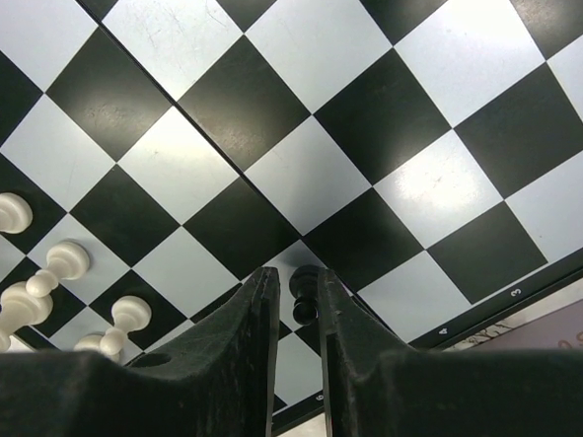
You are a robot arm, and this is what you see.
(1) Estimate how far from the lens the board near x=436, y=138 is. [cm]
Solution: 13.7
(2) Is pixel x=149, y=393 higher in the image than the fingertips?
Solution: no
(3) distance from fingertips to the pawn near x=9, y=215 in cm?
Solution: 11.0
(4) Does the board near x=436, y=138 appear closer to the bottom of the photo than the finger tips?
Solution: no
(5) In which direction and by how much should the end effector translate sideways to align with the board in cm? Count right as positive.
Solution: 4.5
